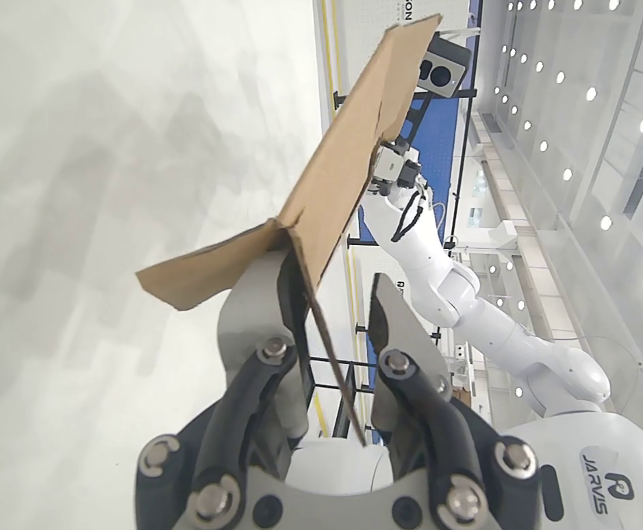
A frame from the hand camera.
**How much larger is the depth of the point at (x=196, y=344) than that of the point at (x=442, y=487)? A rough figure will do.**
Depth difference is 26 centimeters.

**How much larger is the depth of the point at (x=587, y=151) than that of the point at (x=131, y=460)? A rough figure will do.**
Depth difference is 421 centimeters.

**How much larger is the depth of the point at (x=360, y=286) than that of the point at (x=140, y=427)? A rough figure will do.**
Depth difference is 383 centimeters.

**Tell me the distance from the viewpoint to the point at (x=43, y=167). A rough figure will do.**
That's 17 centimeters.

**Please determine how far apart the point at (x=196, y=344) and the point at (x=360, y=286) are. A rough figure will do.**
I get 381 centimeters.

